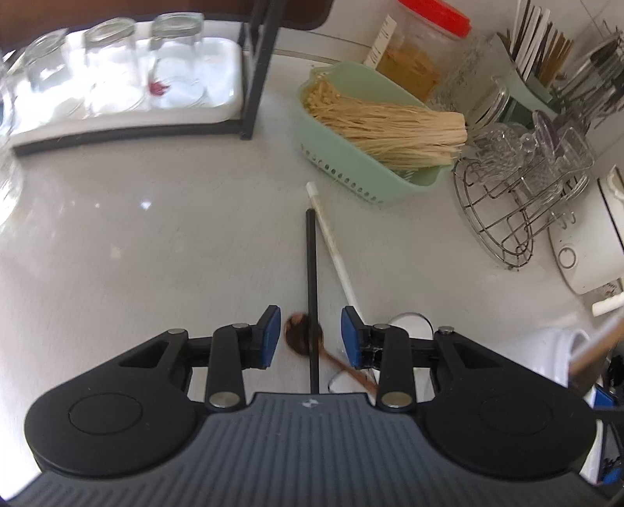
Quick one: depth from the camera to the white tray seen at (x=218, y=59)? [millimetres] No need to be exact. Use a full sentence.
The range from the camera to the white tray seen at (x=218, y=59) is 274 millimeters.

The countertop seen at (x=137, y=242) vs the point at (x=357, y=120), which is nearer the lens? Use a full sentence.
Between the point at (x=357, y=120) and the countertop seen at (x=137, y=242), the nearer to the camera turns out to be the countertop seen at (x=137, y=242).

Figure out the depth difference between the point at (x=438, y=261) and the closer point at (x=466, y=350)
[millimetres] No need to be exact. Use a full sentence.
In this image, the point at (x=438, y=261) is behind the point at (x=466, y=350) by roughly 188 millimeters.

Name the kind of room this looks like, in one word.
Kitchen

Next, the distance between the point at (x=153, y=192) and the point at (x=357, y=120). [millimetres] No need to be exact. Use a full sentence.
The direct distance between the point at (x=153, y=192) and the point at (x=357, y=120) works out to 175 millimeters.

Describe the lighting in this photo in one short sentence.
The scene is brightly lit, with a few small reflections on the shiny surface.

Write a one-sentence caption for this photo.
A robot gripper reaches over a pale counter with a wooden spoon, two thin sticks, glasses and a green basket.

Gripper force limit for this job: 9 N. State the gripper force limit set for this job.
9 N

